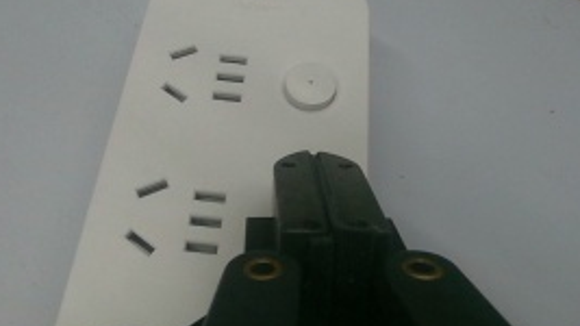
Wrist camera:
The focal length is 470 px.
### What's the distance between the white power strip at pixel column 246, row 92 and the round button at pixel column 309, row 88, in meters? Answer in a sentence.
Measured point to point, the white power strip at pixel column 246, row 92 and the round button at pixel column 309, row 88 are 0.017 meters apart.

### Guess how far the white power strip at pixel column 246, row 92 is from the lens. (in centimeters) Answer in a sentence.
The white power strip at pixel column 246, row 92 sits 12.9 centimeters from the camera.

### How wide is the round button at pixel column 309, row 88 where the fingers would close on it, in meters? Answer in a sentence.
The width across the round button at pixel column 309, row 88 works out to 0.014 meters.

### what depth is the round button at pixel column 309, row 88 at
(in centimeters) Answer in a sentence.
In camera coordinates, the round button at pixel column 309, row 88 has a depth of 12.9 centimeters.

